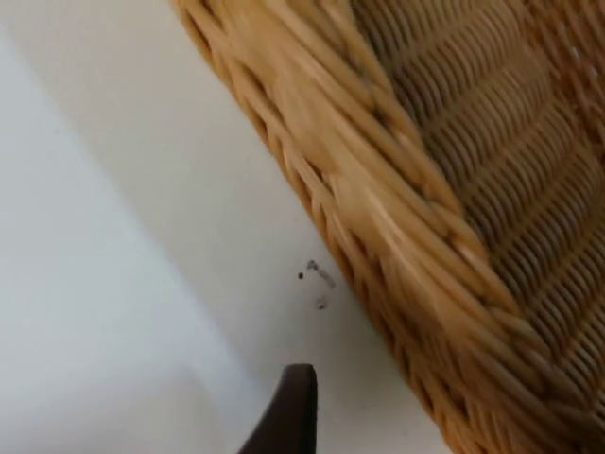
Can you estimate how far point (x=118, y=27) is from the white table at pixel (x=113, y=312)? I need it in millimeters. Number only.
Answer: 77
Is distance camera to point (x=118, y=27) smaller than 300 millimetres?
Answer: yes
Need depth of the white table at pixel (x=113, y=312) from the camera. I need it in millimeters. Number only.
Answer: 143
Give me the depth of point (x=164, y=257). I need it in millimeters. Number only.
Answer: 153
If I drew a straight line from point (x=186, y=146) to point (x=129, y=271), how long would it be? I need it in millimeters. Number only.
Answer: 40
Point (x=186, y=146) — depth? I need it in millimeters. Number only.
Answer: 163
